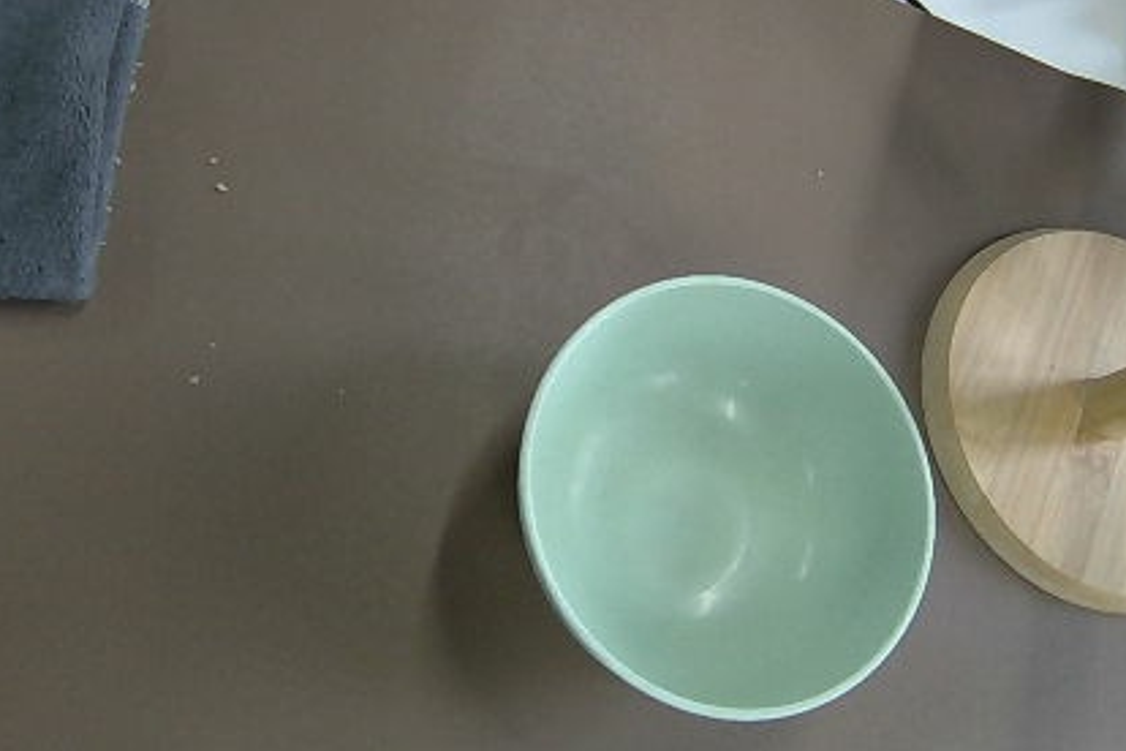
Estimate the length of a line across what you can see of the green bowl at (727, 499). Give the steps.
Real size: about 13.3 cm
Edge pixels: (568, 340), (885, 657)
Apparent size = sqrt((885 - 568)^2 + (657 - 340)^2) = 448 px
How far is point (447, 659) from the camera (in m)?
0.40
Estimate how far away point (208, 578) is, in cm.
38.4
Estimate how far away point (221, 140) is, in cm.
43.4
